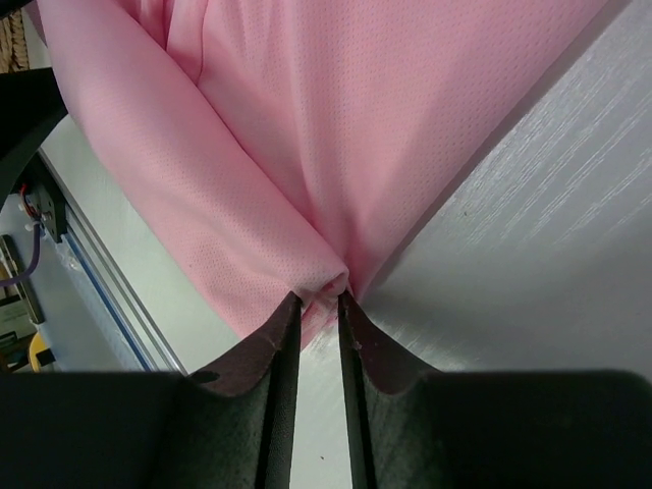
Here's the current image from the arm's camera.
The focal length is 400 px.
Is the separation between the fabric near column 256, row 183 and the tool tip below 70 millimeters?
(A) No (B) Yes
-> (B) Yes
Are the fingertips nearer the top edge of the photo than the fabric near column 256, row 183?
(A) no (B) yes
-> (A) no
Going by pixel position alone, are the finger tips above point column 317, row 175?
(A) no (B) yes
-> (A) no
